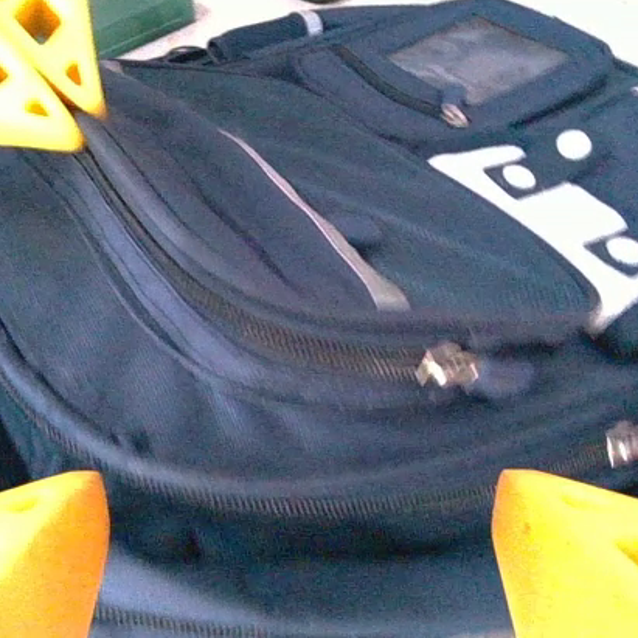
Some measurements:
Input: Seen from the camera, would moving rightward make the gripper's sideways miss of the zipper at pixel [447, 109] worse?
Output: no
Input: Where, right or left, would the zipper at pixel [447, 109] be in a top-bottom flipped copy of the picture?
Output: right
Input: If the camera panned left, would the backpack at pixel [579, 207]'s distance from the centre of the view grow?
Output: yes
